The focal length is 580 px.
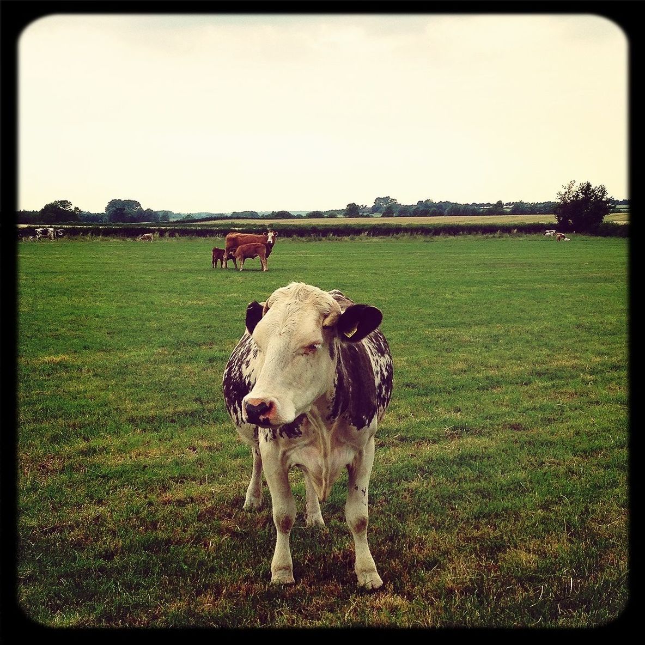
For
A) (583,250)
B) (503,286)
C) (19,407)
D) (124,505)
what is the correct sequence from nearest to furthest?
(124,505) → (19,407) → (503,286) → (583,250)

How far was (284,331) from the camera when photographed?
347 cm

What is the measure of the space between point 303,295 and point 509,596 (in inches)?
90.0

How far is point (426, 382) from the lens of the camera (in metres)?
8.73

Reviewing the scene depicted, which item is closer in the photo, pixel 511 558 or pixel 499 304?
pixel 511 558

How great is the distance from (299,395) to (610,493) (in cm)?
332

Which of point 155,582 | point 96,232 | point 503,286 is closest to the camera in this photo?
point 155,582

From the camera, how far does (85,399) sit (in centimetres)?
781

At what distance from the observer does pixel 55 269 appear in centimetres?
2388

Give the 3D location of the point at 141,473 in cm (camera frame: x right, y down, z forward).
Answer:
(-173, 144, 557)

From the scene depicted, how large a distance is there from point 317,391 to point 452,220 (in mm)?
39326

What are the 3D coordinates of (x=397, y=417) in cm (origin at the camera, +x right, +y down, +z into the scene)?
(93, 117, 721)

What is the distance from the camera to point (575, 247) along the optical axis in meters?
34.2

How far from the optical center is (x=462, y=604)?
11.7 ft

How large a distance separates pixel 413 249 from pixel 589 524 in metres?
34.7

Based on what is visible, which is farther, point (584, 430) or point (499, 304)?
point (499, 304)

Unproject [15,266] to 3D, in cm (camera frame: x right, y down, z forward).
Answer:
(-243, -45, 463)

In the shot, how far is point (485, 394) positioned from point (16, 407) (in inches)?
239

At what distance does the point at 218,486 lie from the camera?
211 inches

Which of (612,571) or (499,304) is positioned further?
(499,304)

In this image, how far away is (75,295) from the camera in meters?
17.2

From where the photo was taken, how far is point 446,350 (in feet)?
35.6

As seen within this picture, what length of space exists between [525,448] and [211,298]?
12.3 m
